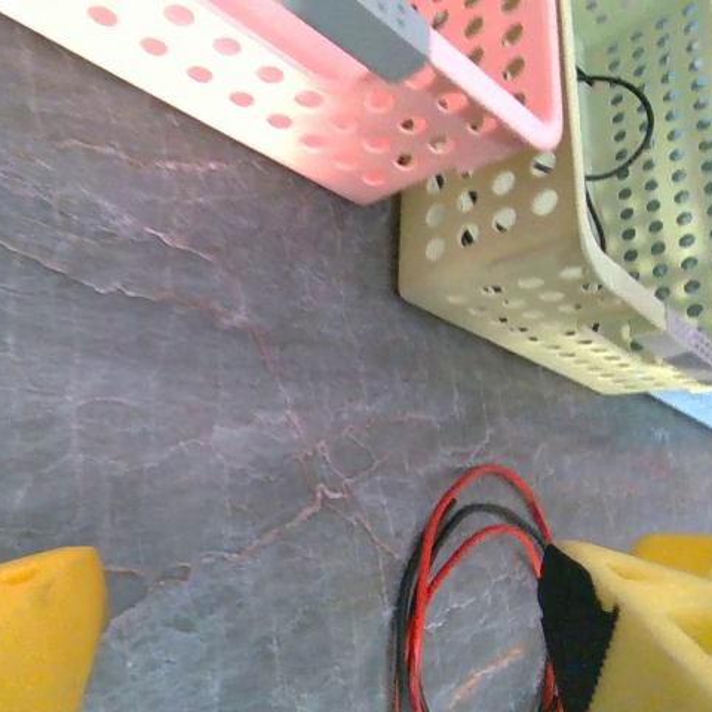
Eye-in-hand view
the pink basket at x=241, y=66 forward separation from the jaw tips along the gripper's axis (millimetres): 114
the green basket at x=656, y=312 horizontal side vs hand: right
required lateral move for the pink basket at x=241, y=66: left
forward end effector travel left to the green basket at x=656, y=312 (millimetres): 122
